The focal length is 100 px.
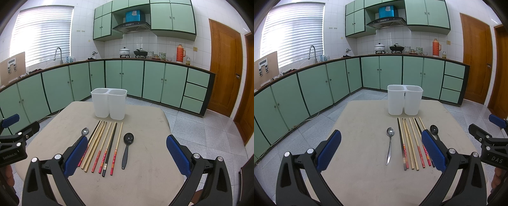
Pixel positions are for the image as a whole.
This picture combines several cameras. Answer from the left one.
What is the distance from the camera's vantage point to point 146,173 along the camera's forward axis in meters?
0.210

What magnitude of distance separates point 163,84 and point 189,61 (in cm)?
60.1

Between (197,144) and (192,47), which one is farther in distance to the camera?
(192,47)

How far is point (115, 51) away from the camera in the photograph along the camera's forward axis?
226.0 cm

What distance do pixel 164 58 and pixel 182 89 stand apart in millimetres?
580

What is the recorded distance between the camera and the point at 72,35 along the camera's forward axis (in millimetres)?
1461

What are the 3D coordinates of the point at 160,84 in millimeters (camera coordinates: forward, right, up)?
(1502, 554, 383)

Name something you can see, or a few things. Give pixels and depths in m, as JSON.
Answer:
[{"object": "metal spoon", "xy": [83, 133], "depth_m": 0.336}, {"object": "white two-compartment holder", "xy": [109, 103], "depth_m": 0.400}, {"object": "black spoon", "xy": [127, 147], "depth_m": 0.288}, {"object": "beige table", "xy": [147, 158], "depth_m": 0.253}]

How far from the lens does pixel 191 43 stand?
4.167 feet

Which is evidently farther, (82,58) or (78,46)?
(82,58)

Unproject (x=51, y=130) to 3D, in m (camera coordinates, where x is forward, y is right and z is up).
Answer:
(0.331, -0.335, -0.099)

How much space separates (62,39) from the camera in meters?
1.305

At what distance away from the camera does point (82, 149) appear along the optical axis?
0.295ft

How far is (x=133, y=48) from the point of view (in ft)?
6.511

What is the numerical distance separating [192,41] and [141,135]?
81.13 inches

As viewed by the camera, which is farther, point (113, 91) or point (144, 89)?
point (144, 89)

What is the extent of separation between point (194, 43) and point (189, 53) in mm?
240

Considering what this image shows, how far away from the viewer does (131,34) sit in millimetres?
1839
